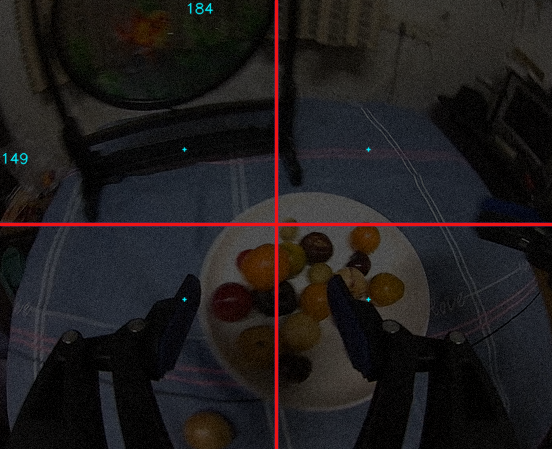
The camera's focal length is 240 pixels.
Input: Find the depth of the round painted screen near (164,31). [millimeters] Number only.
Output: 200
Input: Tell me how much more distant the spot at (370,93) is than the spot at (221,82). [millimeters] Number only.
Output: 662
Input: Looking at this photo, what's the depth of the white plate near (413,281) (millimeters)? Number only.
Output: 254
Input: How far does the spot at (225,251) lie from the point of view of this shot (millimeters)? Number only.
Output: 267
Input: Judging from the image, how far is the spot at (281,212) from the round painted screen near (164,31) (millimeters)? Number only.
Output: 278
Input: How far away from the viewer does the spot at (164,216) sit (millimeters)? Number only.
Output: 313
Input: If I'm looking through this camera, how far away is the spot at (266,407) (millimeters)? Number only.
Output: 192
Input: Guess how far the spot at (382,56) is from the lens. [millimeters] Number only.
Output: 813
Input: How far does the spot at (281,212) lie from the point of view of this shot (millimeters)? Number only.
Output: 306
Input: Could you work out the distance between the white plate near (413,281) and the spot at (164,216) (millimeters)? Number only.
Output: 337
